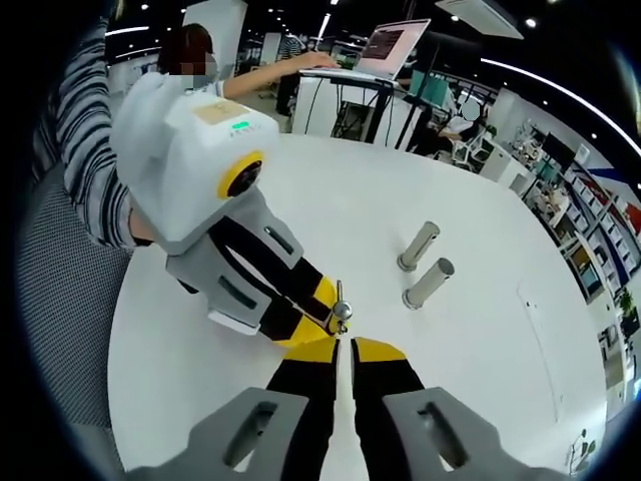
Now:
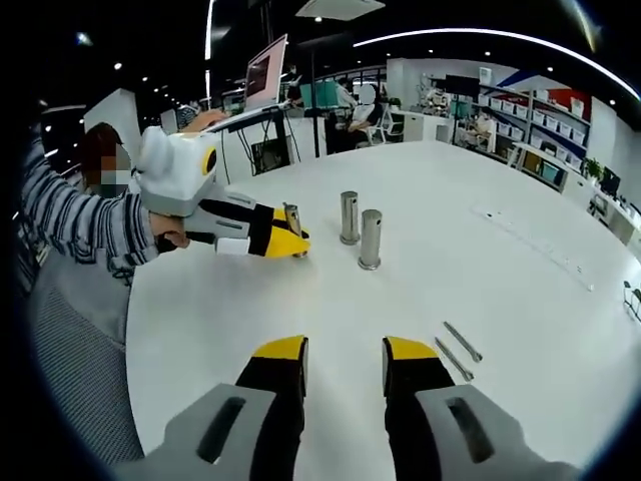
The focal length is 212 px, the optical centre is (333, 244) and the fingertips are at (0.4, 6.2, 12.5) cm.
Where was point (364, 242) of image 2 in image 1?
[421, 283]
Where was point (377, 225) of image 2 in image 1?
[443, 279]
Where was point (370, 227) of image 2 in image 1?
[437, 277]
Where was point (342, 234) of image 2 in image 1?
[401, 256]
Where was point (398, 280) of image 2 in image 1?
[428, 332]
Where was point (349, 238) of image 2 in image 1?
[406, 264]
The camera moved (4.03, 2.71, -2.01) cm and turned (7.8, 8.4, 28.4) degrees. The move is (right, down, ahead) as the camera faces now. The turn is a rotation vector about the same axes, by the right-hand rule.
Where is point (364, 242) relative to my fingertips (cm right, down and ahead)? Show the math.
In image 1: (421, 283)
Lens distortion: too large to triangulate
Estimated depth ≈ 21.6 cm
Right of the camera = (x - centre x) * depth / focal length = (364 - 333) * 21.6 / 212 = 3.2 cm
Down from the camera = (y - centre y) * depth / focal length = (242 - 244) * 21.6 / 212 = -0.2 cm
From the fingertips = (right, down, depth) - fingertips = (3.2, -0.2, 21.6) - (0.4, 6.2, 12.5) = (2.8, -6.4, 9.1) cm
Between the fingers? no
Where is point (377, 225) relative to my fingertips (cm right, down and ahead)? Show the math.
In image 1: (443, 279)
Lens distortion: too large to triangulate
Estimated depth ≈ 19.9 cm
Right of the camera = (x - centre x) * depth / focal length = (377 - 333) * 19.9 / 212 = 4.1 cm
Down from the camera = (y - centre y) * depth / focal length = (225 - 244) * 19.9 / 212 = -1.8 cm
From the fingertips = (right, down, depth) - fingertips = (4.1, -1.8, 19.9) - (0.4, 6.2, 12.5) = (3.7, -8.0, 7.4) cm
Between the fingers? no
